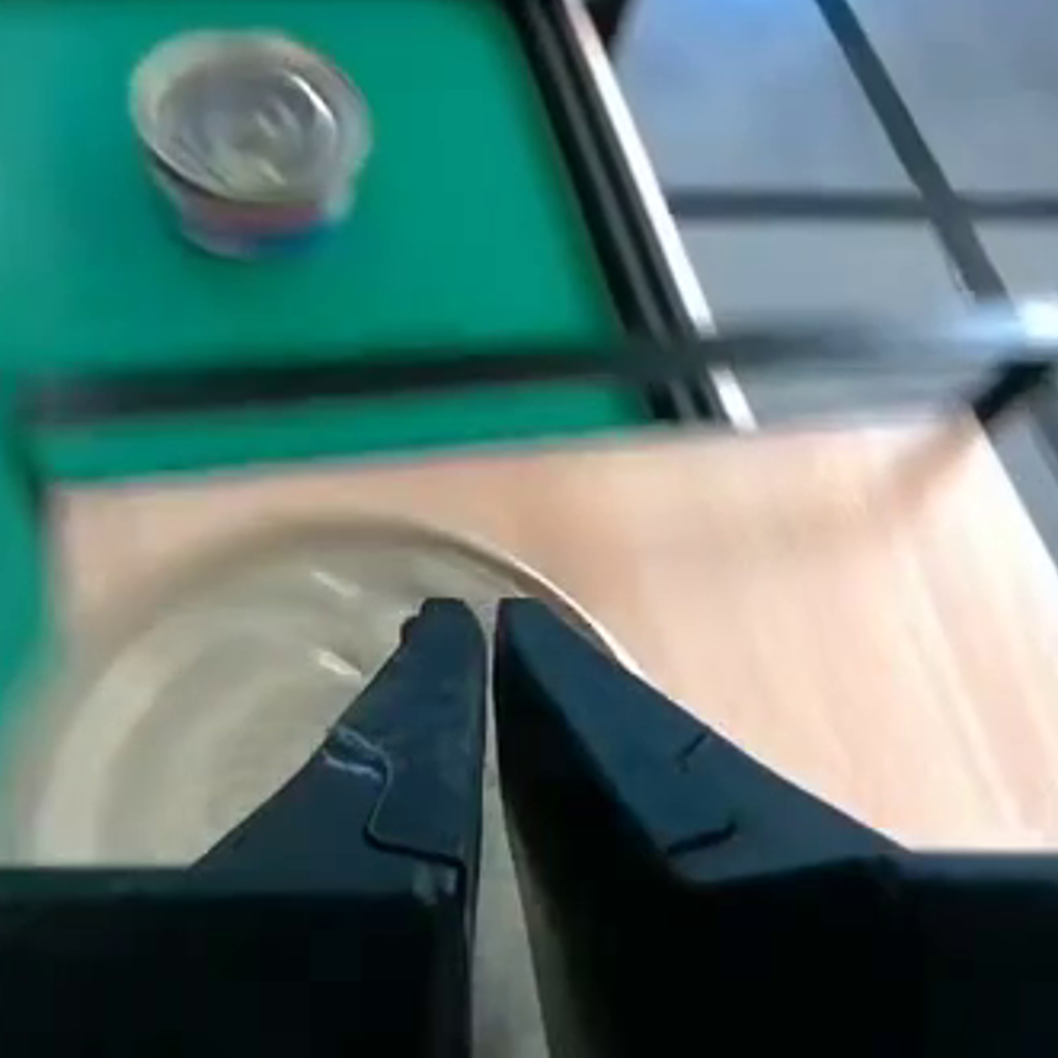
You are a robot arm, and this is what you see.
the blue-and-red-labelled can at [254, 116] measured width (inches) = 3
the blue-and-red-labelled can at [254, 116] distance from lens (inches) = 15
